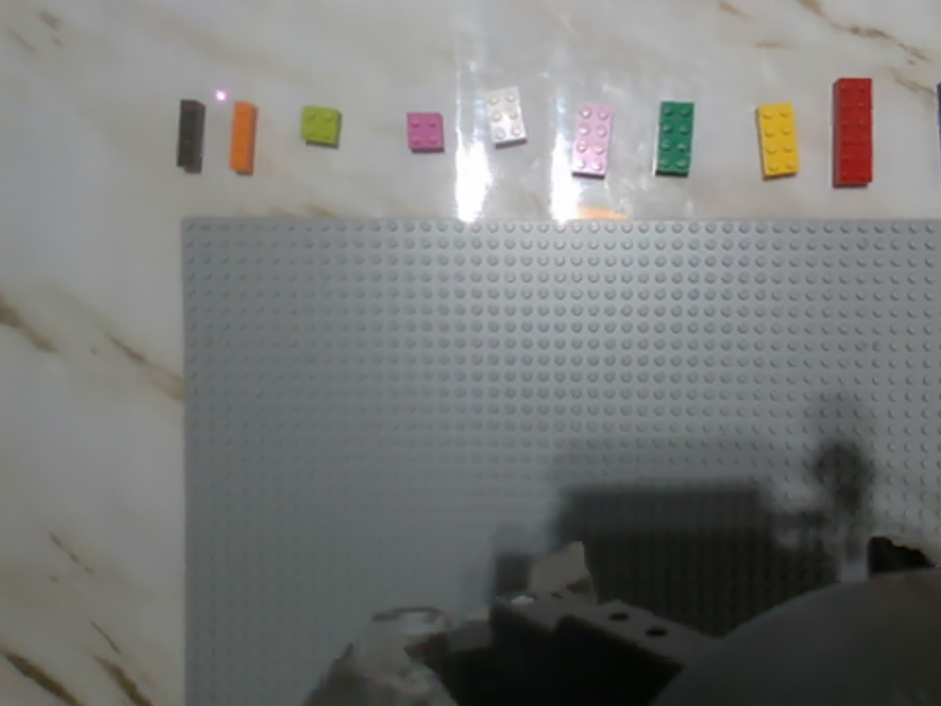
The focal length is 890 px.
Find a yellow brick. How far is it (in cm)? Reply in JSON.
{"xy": [775, 116], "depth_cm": 41.8}
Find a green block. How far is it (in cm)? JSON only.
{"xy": [673, 157], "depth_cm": 41.8}
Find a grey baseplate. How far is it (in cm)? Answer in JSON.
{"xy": [679, 393], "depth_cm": 42.5}
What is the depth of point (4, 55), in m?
0.42
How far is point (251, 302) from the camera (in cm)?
42.5
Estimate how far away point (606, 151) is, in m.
0.42
